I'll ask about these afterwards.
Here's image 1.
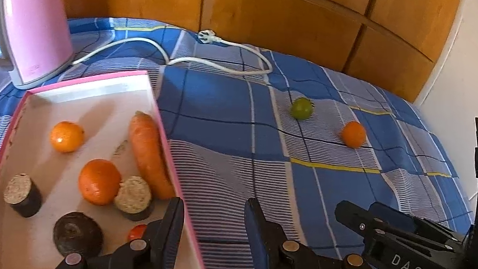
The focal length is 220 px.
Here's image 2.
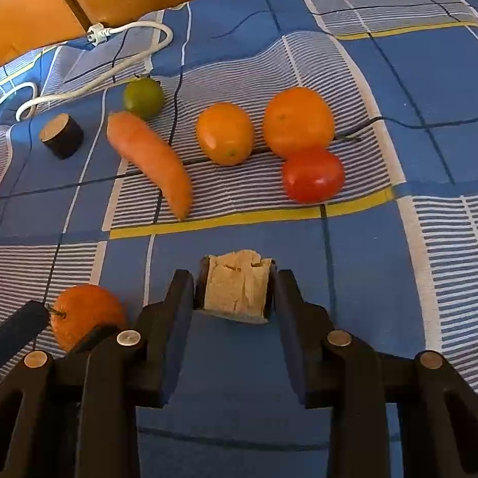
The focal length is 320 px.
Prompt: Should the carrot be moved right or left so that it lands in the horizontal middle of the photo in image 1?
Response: right

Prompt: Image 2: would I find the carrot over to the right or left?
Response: left

